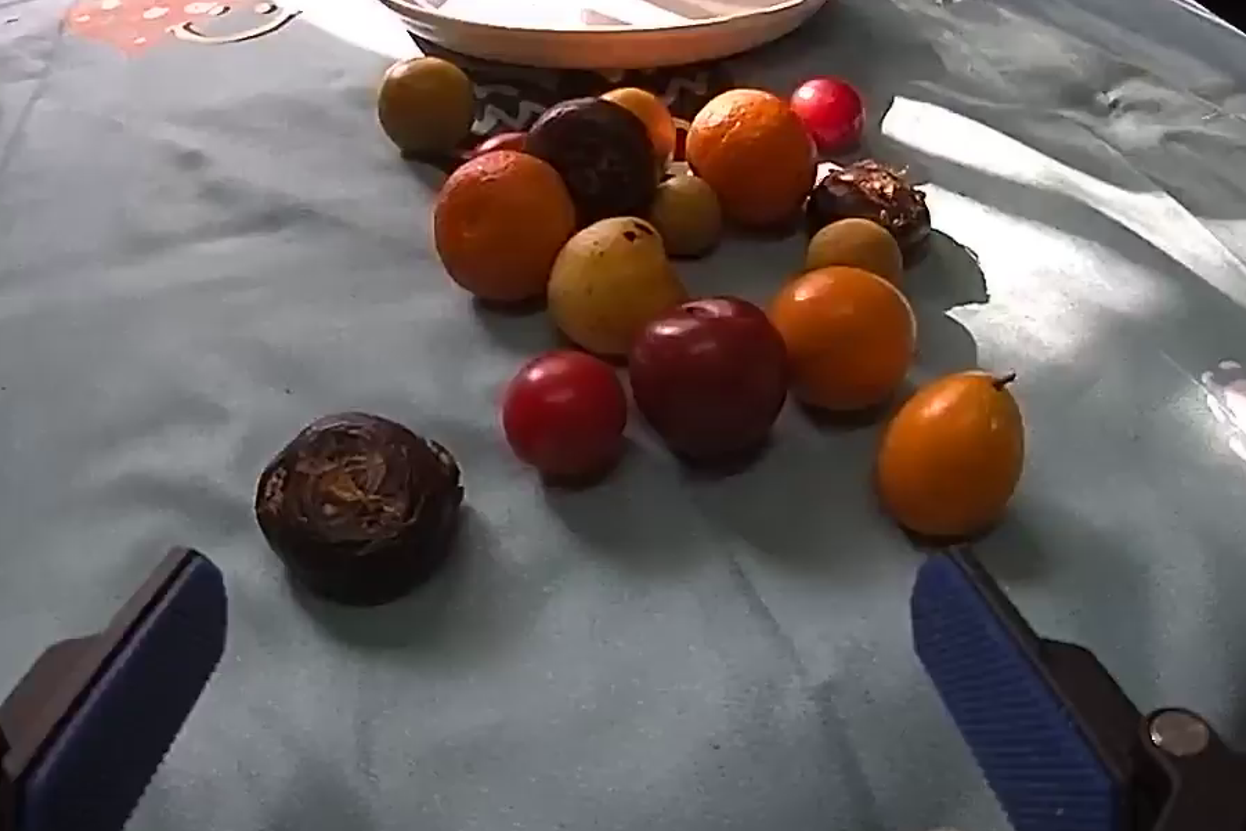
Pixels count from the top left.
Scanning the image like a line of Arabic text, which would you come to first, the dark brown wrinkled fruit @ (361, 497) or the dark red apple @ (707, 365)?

the dark red apple

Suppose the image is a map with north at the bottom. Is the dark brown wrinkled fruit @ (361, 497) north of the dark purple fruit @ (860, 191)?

yes

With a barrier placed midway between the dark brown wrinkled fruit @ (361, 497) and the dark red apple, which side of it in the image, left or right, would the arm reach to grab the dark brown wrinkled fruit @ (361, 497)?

left

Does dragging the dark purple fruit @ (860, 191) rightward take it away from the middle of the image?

yes

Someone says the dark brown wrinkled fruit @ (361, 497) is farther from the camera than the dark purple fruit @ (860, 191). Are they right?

no

